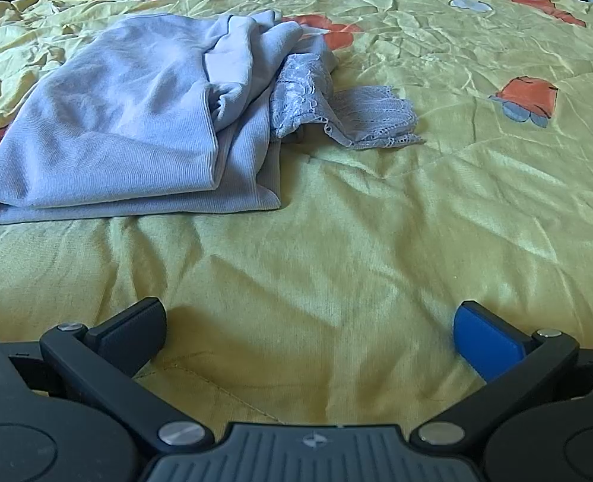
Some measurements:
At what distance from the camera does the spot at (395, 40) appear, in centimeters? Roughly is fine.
Roughly 36cm.
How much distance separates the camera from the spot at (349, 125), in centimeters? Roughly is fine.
About 23cm from the camera.
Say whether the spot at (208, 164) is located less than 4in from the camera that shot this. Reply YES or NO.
NO
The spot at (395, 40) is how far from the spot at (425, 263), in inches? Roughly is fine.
Straight line: 11in.
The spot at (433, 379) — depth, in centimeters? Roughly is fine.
13cm, roughly.
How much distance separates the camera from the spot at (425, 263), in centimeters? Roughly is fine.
Close to 16cm.
